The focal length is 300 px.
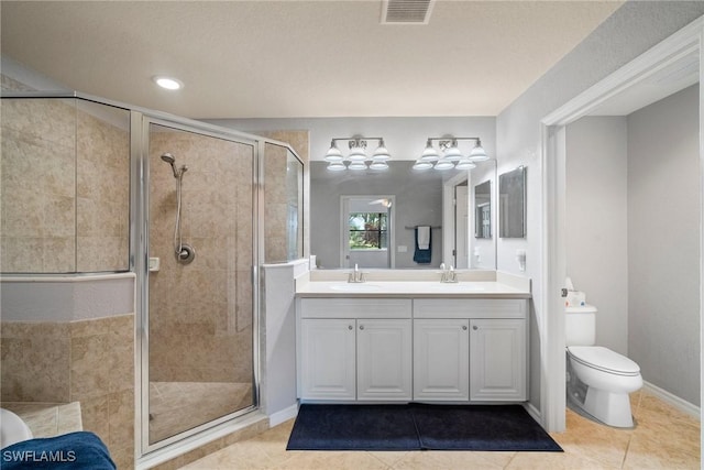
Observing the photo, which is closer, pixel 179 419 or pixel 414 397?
pixel 179 419

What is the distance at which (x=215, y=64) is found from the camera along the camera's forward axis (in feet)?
6.29

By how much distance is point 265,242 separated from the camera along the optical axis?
2.16m

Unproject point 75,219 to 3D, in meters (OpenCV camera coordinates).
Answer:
(-1.35, -0.08, 1.47)

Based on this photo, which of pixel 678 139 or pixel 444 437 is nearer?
pixel 444 437

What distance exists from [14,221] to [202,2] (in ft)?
4.59

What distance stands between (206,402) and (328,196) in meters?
1.83

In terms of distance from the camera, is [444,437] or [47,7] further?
[444,437]

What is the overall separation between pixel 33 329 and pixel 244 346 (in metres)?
1.11

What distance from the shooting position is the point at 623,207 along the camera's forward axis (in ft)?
8.73

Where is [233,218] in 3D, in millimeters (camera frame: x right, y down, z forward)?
(-882, -123, 2256)

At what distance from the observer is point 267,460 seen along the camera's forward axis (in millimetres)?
1725

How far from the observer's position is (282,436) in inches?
76.1

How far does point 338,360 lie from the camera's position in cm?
219

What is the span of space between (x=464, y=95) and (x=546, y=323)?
175 centimetres

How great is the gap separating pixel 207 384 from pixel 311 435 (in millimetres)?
940

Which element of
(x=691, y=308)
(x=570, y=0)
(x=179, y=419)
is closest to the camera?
(x=570, y=0)

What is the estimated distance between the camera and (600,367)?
2020mm

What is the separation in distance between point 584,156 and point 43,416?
3.93 metres

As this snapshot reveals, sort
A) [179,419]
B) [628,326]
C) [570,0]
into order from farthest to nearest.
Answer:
[628,326]
[179,419]
[570,0]

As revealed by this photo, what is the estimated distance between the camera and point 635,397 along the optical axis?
2373mm

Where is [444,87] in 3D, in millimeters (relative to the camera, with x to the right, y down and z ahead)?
(681, -1079, 2215)

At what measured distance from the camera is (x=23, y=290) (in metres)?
1.38
